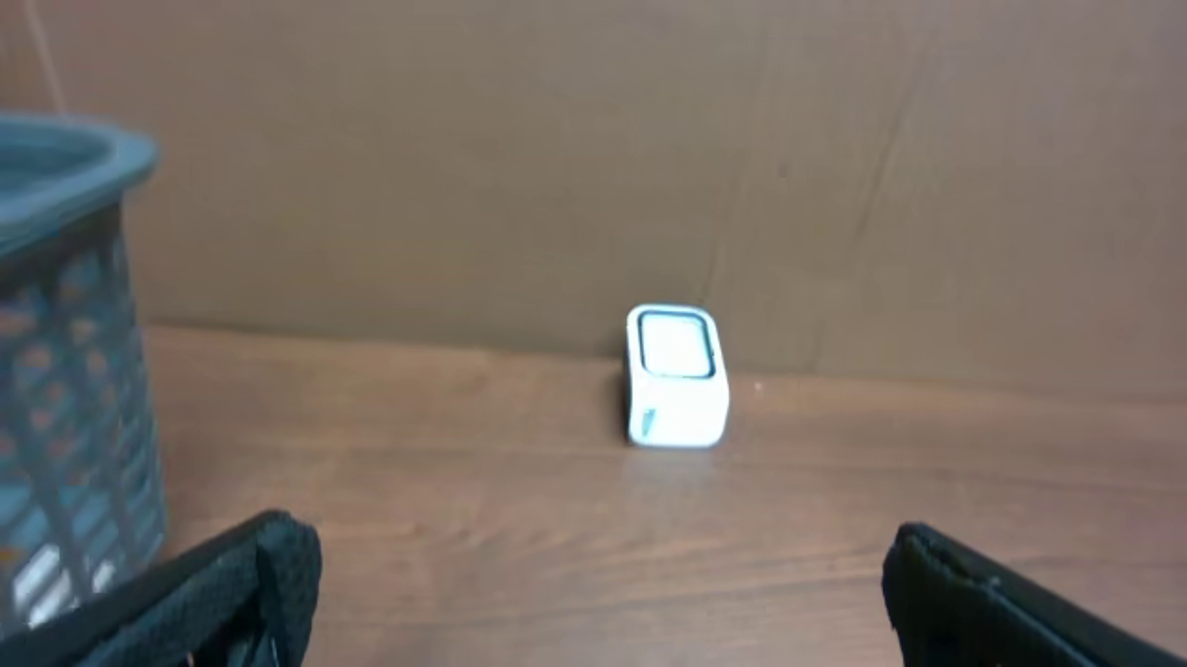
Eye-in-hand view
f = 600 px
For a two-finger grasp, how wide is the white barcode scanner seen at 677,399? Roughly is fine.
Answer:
90 mm
